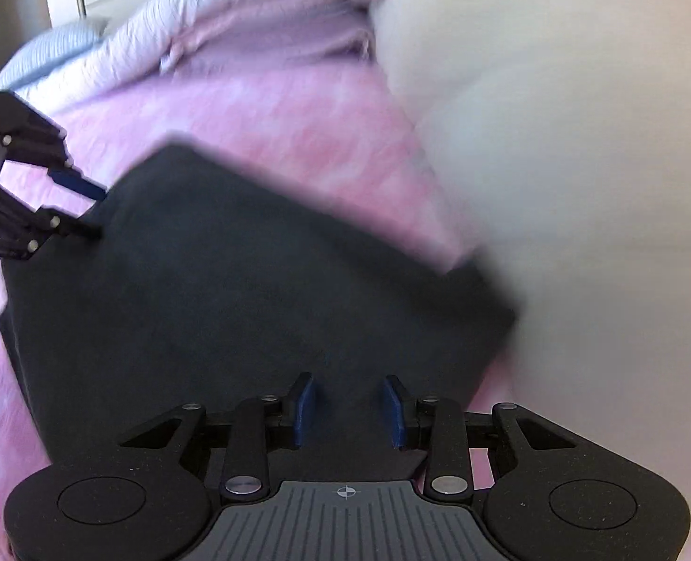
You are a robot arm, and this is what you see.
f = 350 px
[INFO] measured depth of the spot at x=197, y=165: 27 cm
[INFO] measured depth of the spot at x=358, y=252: 23 cm
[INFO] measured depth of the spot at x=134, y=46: 54 cm
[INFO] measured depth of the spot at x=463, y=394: 17 cm
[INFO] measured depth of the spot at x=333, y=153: 39 cm
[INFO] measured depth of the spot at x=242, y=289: 21 cm
